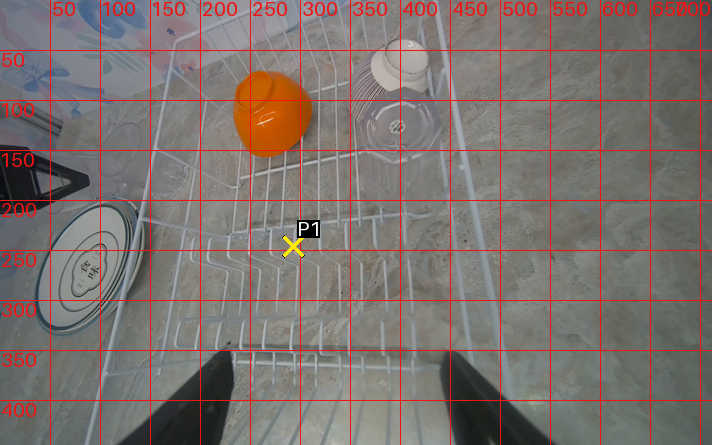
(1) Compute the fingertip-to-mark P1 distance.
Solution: ~24.7 cm
